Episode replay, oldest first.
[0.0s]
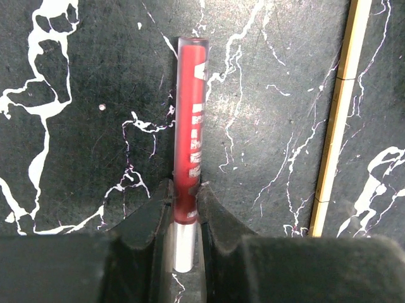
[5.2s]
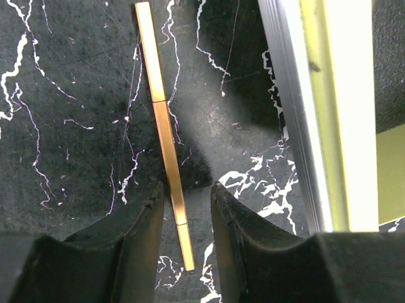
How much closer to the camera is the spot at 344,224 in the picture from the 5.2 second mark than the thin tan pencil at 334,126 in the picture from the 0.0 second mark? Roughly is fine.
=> 5 cm
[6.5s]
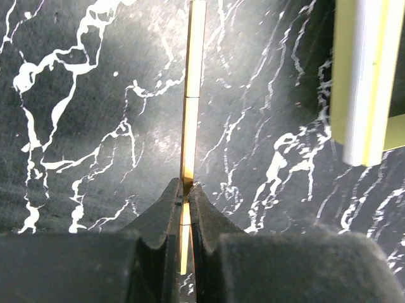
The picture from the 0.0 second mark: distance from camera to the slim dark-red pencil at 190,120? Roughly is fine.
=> about 12 cm
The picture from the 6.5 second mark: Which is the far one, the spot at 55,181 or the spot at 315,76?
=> the spot at 315,76
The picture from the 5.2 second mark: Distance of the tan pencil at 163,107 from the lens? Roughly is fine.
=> about 13 cm
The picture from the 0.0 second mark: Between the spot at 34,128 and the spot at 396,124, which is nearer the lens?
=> the spot at 34,128
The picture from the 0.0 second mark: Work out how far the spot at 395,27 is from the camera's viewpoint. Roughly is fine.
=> about 13 cm
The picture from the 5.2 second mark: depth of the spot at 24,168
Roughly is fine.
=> about 13 cm
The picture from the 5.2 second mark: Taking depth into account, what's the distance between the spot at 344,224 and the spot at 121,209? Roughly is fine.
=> about 8 cm
